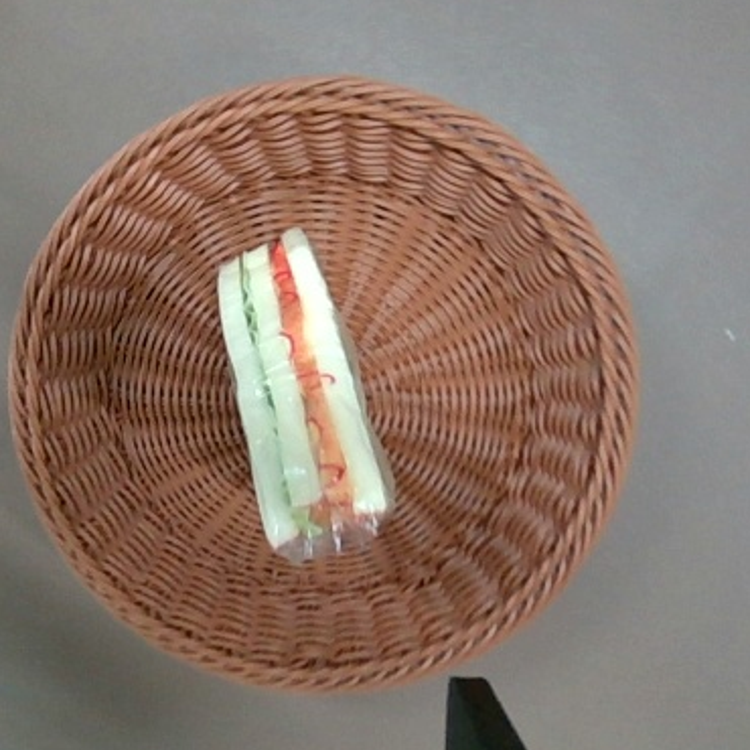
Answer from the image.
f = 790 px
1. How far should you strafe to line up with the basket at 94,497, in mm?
84 mm left
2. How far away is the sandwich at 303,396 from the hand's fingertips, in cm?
17.7 cm
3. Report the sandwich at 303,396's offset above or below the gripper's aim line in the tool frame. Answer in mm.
41 mm up
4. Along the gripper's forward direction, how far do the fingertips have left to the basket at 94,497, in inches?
9.7 in
